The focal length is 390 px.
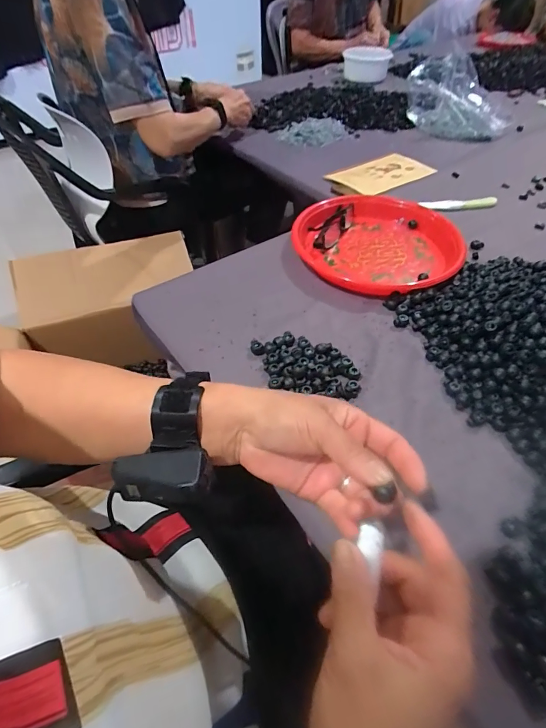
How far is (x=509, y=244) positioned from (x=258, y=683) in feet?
2.25

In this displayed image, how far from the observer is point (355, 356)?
18.56 inches

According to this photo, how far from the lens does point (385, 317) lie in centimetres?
51.3

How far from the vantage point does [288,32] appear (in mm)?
1744

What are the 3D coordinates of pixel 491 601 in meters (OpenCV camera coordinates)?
(0.168, 0.183, 0.298)

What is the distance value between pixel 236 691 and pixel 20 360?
1.005 feet

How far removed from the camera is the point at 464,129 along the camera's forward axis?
3.330ft

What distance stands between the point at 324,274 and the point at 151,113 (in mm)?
513

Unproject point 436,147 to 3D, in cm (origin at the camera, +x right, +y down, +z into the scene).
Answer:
(44.7, -59.1, 105.8)

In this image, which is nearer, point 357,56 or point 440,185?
point 440,185

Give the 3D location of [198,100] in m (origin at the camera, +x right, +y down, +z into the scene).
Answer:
(-0.195, -0.685, 1.007)

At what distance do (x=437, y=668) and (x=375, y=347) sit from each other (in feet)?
1.13

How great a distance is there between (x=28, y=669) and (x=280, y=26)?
7.484ft

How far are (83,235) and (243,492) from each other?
0.86 m

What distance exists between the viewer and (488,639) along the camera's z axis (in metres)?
0.29

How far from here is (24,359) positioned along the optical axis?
30.6 centimetres

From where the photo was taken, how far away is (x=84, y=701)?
0.17 metres

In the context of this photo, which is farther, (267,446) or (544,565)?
(544,565)

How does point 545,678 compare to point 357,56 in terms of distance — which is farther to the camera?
point 357,56

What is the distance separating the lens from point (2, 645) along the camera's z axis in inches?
6.01

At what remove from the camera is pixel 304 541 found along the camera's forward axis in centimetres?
44.3

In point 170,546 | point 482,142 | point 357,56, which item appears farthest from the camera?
point 357,56

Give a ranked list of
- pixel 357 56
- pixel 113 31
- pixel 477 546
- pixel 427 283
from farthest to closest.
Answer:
pixel 357 56 > pixel 113 31 > pixel 427 283 > pixel 477 546
